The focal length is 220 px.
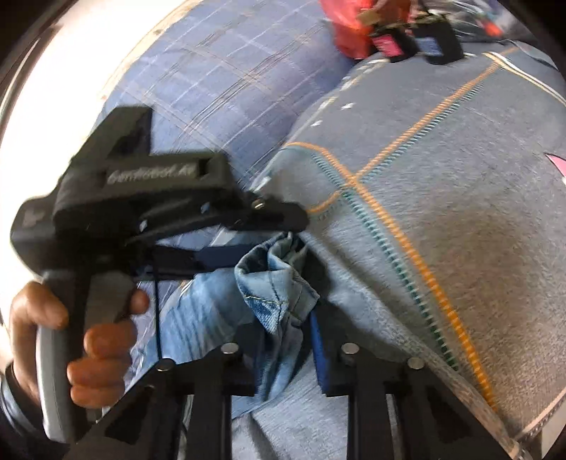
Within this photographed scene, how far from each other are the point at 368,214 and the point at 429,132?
0.077m

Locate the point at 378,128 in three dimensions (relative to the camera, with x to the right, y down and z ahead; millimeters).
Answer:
(75, -98, 146)

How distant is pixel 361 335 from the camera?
0.095m

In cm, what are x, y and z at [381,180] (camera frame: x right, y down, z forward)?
(6.1, -4.4, 12.6)

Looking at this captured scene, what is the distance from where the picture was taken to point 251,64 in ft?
0.925

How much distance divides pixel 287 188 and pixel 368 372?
0.170m

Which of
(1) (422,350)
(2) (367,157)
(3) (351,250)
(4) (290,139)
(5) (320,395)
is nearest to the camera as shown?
(1) (422,350)

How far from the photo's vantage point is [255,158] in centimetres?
35.4

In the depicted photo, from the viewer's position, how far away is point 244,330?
0.096 meters

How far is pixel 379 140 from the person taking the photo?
0.461 feet

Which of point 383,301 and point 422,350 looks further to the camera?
point 383,301

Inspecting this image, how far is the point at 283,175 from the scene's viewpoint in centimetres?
22.1

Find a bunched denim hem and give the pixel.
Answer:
[272, 283]

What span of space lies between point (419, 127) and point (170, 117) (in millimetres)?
383

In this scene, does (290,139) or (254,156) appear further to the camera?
(254,156)

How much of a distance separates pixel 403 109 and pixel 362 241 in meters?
0.125

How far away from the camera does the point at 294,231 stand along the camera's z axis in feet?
0.459

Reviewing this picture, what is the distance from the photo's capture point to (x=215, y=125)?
313 millimetres
